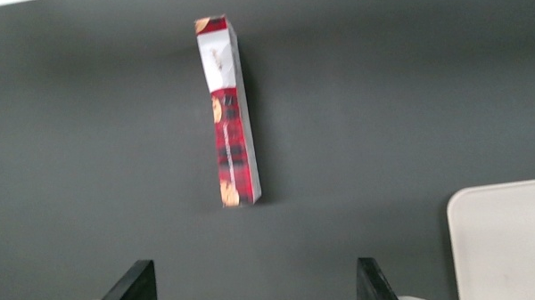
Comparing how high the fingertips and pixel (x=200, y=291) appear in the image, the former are higher.
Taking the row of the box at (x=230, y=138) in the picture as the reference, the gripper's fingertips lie below it.
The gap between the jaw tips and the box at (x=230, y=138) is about 276 mm.
